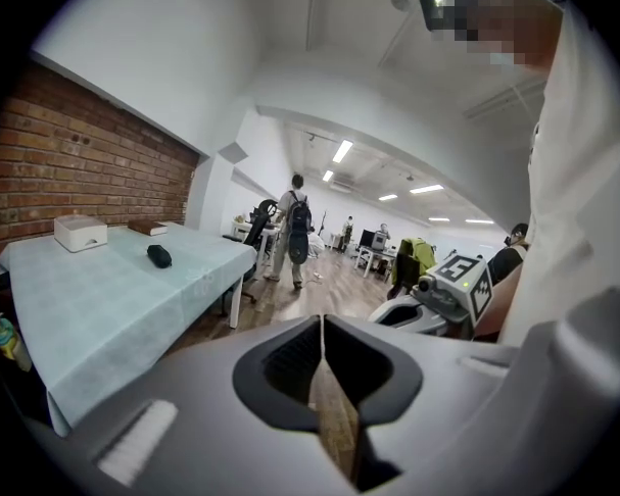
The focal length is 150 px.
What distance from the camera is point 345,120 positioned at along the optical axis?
4.193ft

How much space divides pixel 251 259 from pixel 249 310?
70.9 centimetres

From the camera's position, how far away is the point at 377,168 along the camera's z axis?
12.461 ft

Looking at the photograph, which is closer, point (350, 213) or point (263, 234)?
point (263, 234)

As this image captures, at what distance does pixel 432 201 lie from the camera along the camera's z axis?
12.381 ft

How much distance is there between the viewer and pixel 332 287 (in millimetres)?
2748

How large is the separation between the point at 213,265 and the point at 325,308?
1.643 m

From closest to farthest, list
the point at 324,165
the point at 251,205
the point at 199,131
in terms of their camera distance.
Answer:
the point at 199,131 < the point at 251,205 < the point at 324,165

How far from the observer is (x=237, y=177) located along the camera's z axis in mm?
2166

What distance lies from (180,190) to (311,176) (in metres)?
4.611

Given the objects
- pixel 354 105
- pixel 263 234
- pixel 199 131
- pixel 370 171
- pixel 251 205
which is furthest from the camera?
pixel 370 171

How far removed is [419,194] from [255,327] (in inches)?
201.55

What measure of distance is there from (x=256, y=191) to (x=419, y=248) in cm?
327.0

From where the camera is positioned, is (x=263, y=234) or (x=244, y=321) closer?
(x=244, y=321)

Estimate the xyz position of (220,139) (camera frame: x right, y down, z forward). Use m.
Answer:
(-0.883, -1.040, 1.178)

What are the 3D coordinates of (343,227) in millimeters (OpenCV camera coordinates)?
(1146, -714, 5102)

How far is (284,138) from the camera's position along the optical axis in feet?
10.792

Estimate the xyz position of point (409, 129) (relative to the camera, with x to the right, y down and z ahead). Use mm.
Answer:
(1135, -1381, 1290)

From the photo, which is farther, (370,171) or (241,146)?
(370,171)

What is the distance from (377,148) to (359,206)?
366.3 cm

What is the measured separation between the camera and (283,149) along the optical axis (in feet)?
11.667

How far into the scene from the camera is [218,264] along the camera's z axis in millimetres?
666

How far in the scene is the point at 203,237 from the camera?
99.0 cm
